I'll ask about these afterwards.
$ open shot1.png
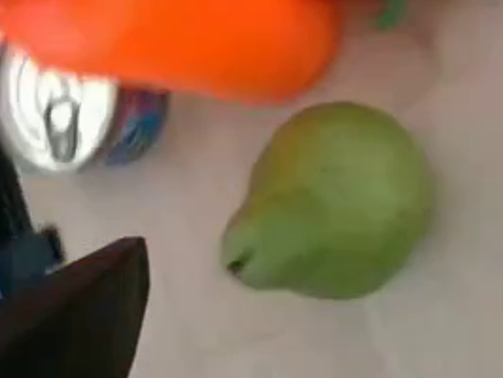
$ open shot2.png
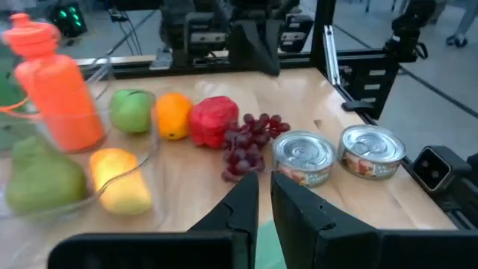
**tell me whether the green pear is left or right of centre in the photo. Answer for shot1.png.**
right

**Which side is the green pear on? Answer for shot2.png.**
left

